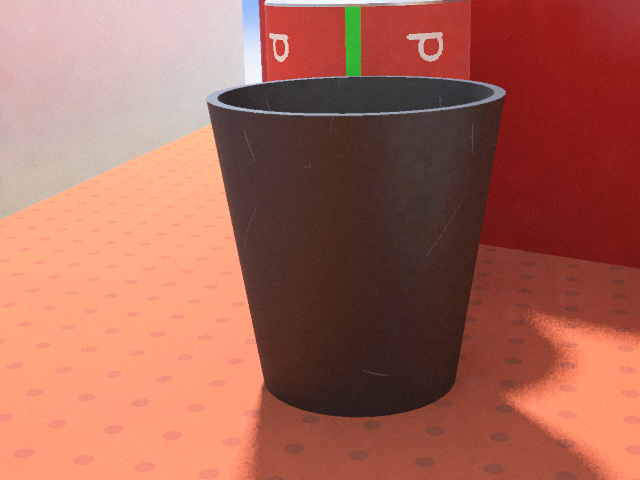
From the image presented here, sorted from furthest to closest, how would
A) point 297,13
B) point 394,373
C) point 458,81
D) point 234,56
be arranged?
point 234,56
point 297,13
point 458,81
point 394,373

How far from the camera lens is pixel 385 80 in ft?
0.993

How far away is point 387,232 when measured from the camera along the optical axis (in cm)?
24.2

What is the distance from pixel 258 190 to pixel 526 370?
10.3 centimetres

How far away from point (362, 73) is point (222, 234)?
148 mm

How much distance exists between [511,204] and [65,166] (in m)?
0.472

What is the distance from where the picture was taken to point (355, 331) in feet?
0.828

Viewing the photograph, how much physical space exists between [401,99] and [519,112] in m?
0.109

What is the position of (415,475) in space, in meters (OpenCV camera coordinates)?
(0.023, 0.057, 0.233)

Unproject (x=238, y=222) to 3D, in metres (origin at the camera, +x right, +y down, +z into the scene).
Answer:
(-0.022, -0.005, 0.261)

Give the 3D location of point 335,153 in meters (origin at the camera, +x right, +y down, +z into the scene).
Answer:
(0.004, -0.021, 0.233)

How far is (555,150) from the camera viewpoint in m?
0.390

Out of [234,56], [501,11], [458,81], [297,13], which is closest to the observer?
[458,81]

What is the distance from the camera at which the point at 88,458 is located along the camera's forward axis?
0.245m

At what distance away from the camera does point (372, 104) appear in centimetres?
30.5

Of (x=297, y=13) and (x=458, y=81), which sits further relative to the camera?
(x=297, y=13)

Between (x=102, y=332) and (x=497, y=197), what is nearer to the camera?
(x=102, y=332)

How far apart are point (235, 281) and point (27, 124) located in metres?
0.404

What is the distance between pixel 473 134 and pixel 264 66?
0.238m

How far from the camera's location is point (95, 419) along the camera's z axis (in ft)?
0.874

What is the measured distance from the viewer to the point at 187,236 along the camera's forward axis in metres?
0.444

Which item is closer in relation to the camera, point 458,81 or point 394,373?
point 394,373

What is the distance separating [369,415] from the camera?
10.36 inches
